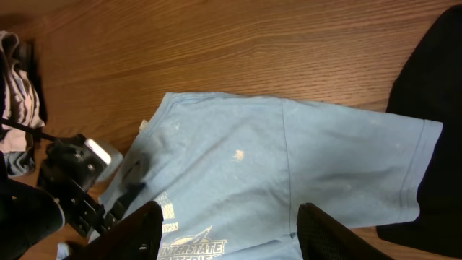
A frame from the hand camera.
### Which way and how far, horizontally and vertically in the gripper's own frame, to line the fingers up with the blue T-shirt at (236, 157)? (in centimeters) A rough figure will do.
1 cm to the right; 10 cm down

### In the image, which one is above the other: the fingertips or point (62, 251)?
The fingertips

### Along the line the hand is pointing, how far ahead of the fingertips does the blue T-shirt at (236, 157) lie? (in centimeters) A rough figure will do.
About 21 cm

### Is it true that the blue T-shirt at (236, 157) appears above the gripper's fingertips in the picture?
Yes

